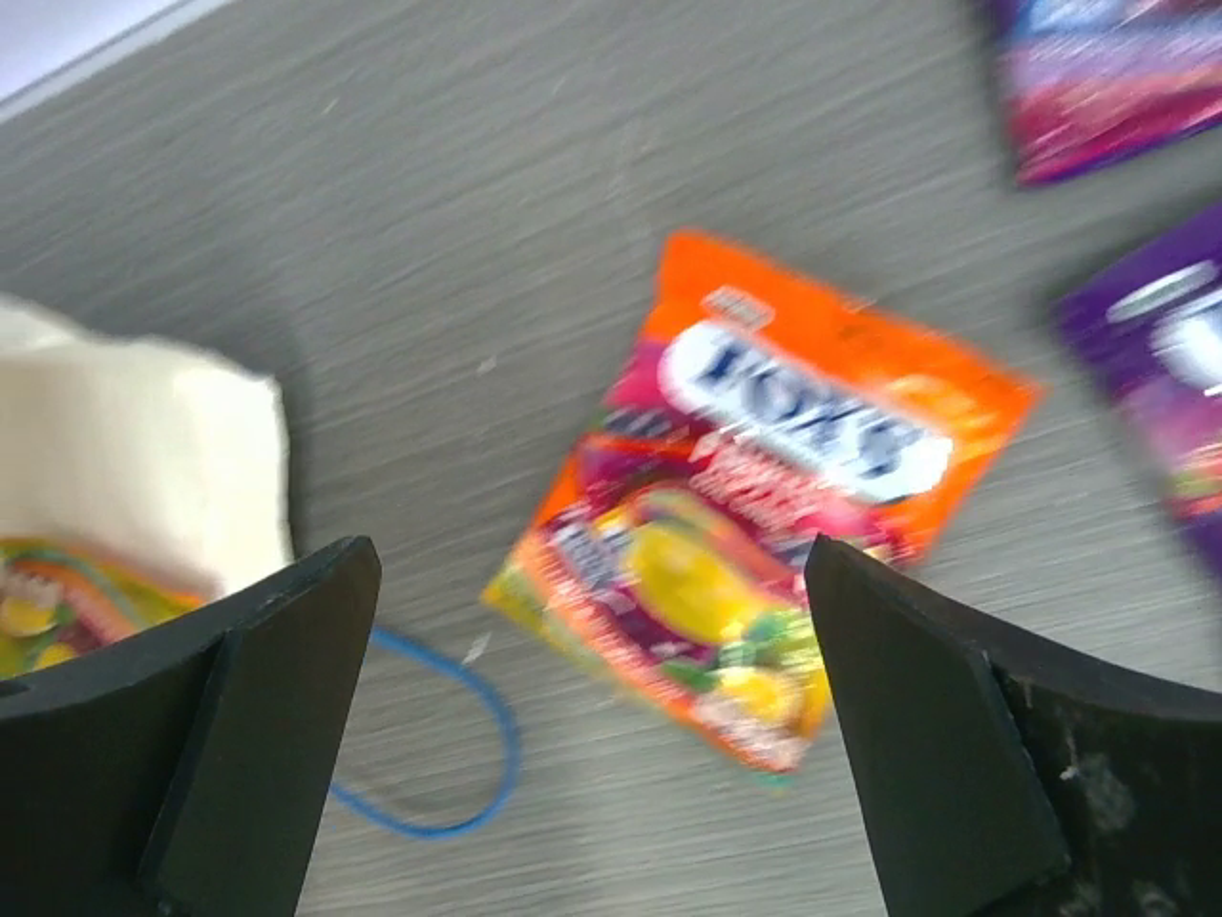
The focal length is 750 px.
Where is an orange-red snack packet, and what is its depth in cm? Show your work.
Location: (764, 518)
Endpoints: (642, 695), (861, 303)
Apparent span = √((861 − 642)² + (695 − 303)²) = 449 px
Actual span ≈ 16.4 cm
Depth = focal length × actual span / apparent span = 750 × 16.4 / 449 = 27.4 cm
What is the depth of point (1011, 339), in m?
0.264
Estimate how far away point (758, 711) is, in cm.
26.5
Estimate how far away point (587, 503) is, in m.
0.279
